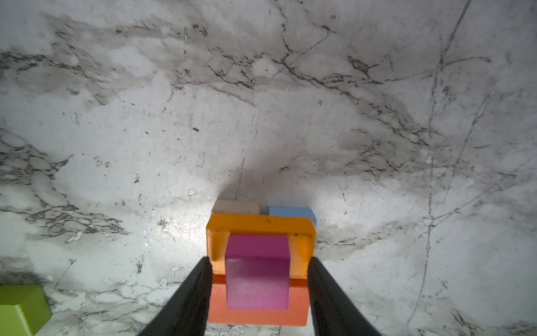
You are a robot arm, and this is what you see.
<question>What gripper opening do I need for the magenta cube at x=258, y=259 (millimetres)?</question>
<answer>About 28 mm.</answer>
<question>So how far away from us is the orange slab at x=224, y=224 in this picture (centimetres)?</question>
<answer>About 10.0 cm.</answer>
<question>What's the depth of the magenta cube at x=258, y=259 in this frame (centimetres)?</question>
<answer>About 8.2 cm.</answer>
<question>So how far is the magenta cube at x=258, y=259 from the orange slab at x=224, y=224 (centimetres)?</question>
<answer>About 2.7 cm.</answer>
